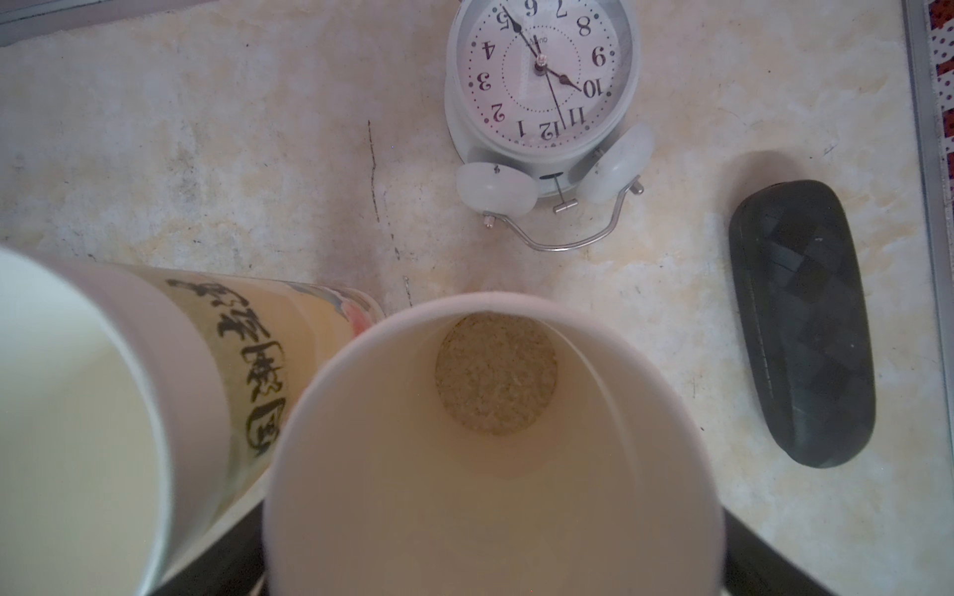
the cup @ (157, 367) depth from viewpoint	68 millimetres.
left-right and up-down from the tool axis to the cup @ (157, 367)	67 millimetres to the left; 45 millimetres up.
